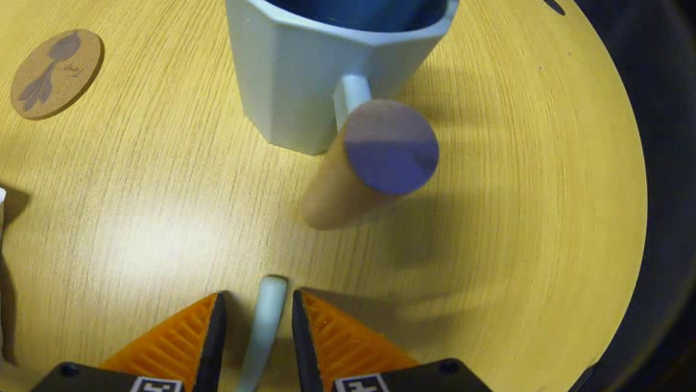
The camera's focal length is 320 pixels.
[INFO] viewer distance to the point at <294, 9>: 114 mm
[INFO] farther one between the point at <227, 243> and the point at <476, 55>: the point at <476, 55>
[INFO] camera depth of the point at <61, 355>: 96 mm
